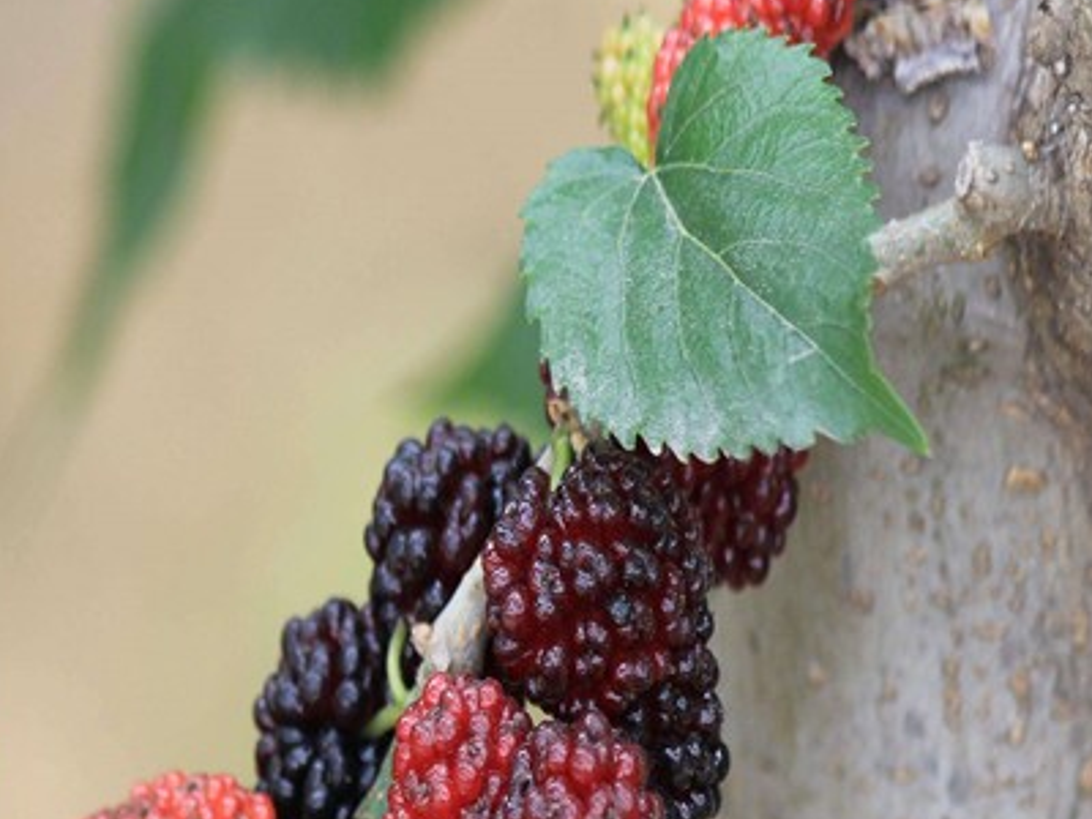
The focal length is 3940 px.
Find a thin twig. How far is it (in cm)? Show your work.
Location: (967, 217)
Edges: (872, 279), (1041, 173)
Size in pixels = √((1041 − 872)² + (279 − 173)²) = 199 px
True size ≈ 1.2 cm
Depth = focal length × true size / size in pixels = 3940 × 1.2 / 199 = 23.8 cm
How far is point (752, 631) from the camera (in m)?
0.280
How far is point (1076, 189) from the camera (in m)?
0.249
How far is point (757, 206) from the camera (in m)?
0.236
